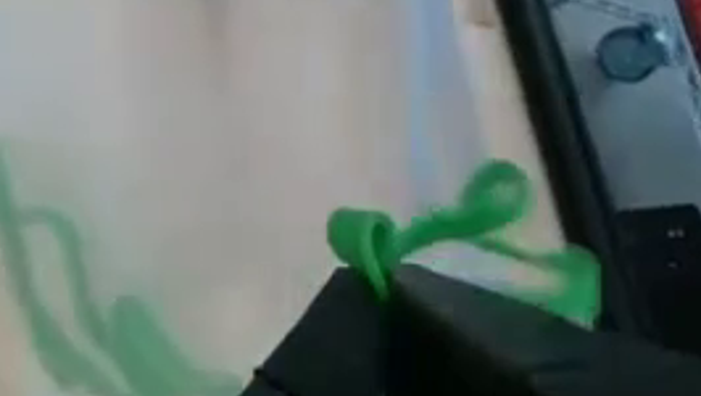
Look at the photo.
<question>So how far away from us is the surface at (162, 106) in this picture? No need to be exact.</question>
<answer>That's 33 cm.</answer>
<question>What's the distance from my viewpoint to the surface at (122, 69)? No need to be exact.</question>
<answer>Close to 32 cm.</answer>
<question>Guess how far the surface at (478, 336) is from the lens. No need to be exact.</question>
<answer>Looks like 8 cm.</answer>
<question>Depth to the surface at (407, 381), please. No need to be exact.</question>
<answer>9 cm.</answer>
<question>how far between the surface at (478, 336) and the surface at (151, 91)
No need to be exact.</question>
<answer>It comes to 27 cm.</answer>
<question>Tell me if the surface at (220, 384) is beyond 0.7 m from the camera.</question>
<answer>No.</answer>
